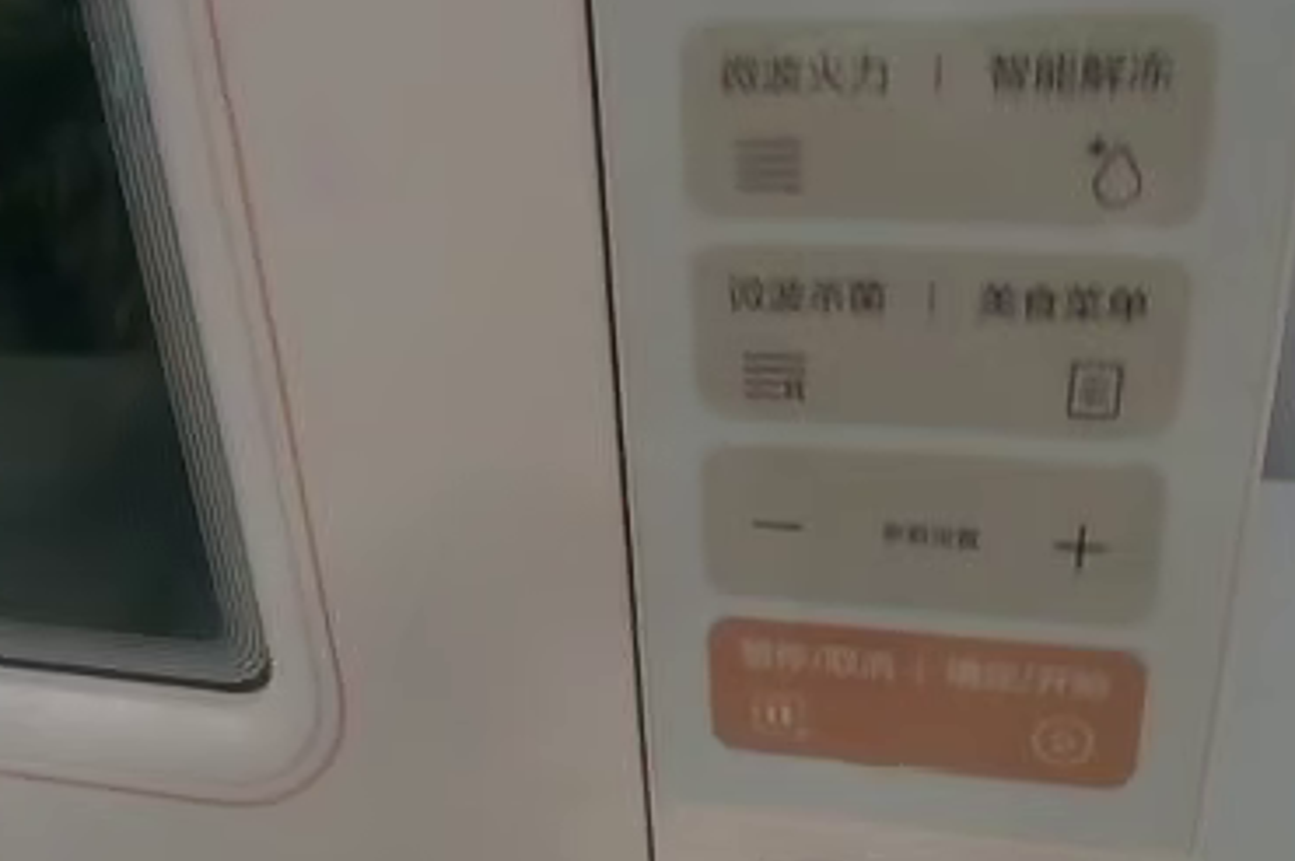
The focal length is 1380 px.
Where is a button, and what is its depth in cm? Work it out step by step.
Position in the image: (936, 533)
Edge pixels: (707, 522), (1158, 547)
Size in pixels = √((1158 − 707)² + (547 − 522)²) = 452 px
Real size ≈ 5.8 cm
Depth = focal length × real size ÷ size in pixels = 1380 × 5.8 ÷ 452 = 17.7 cm
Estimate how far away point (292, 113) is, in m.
0.176
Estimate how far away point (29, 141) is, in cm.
19.2
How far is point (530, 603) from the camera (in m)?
0.202
